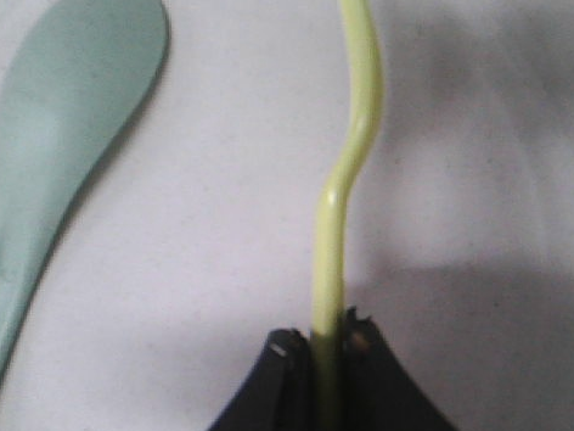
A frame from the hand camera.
Question: Which is farther away in this picture, the spot at pixel (273, 404) or the spot at pixel (466, 196)?
(1) the spot at pixel (466, 196)
(2) the spot at pixel (273, 404)
Answer: (1) the spot at pixel (466, 196)

Question: Which is farther away in this picture, the spot at pixel (533, 220) or the spot at pixel (103, 248)?
(1) the spot at pixel (533, 220)
(2) the spot at pixel (103, 248)
Answer: (2) the spot at pixel (103, 248)

Question: For this image, determine the depth of the spot at pixel (283, 217).
(1) 15.5 cm
(2) 52.9 cm
(3) 23.3 cm
(4) 35.1 cm
Answer: (1) 15.5 cm

Question: If I'm looking through this camera, how far away is the spot at pixel (303, 218)?
(1) 6.0 cm
(2) 15.4 cm
(3) 24.6 cm
(4) 9.6 cm
Answer: (2) 15.4 cm

Question: I need the actual distance from the spot at pixel (273, 404) to the spot at pixel (106, 363), not the on-screen one.
(1) 4.6 cm
(2) 9.3 cm
(3) 13.2 cm
(4) 6.5 cm
Answer: (2) 9.3 cm

Question: Distance of the spot at pixel (106, 363) from the lens?
(1) 16.4 cm
(2) 23.8 cm
Answer: (1) 16.4 cm

